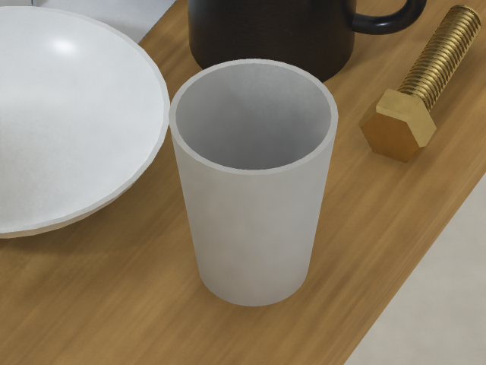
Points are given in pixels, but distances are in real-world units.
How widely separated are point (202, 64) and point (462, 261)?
45.44 inches

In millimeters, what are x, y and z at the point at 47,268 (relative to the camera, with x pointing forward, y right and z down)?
(906, -91, 40)

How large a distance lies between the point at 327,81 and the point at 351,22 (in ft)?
0.11

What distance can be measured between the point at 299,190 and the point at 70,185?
0.15m

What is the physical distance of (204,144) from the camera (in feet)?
2.88

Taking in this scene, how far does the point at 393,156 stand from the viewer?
95.2 centimetres

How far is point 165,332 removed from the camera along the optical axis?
34.56 inches

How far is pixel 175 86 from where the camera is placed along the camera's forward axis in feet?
3.26

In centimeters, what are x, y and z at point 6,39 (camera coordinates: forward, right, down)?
(98.8, -12.1, -7.3)

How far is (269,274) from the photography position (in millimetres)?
871

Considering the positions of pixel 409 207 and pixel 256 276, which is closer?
pixel 256 276

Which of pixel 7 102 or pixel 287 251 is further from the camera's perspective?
pixel 7 102

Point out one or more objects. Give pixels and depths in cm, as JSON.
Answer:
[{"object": "bolt", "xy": [411, 104], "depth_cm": 93.8}]

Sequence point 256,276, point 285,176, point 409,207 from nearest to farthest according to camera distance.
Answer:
point 285,176 < point 256,276 < point 409,207

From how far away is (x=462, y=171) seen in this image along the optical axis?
3.123 ft

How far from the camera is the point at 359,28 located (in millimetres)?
996

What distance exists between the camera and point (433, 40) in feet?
3.23

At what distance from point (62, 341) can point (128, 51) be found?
0.548 ft
